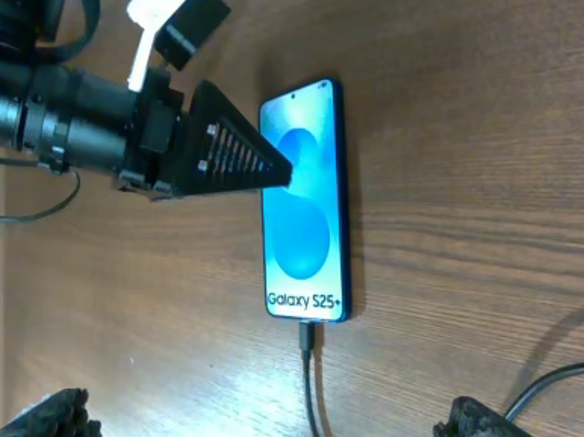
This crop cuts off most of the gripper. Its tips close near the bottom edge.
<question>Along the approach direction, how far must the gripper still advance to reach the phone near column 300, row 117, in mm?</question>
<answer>266 millimeters</answer>
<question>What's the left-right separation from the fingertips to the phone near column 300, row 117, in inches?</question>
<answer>0.7 inches right</answer>
